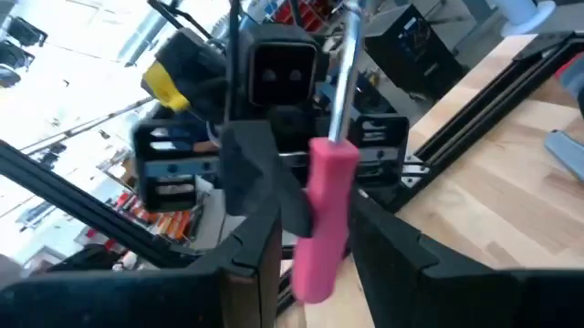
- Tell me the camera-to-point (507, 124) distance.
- approx. 46.7 cm
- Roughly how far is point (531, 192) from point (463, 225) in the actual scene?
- approx. 9.1 cm
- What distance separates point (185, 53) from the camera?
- approx. 23.1 cm
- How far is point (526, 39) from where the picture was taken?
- approx. 54.6 cm
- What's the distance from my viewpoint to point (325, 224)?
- approx. 12.9 cm
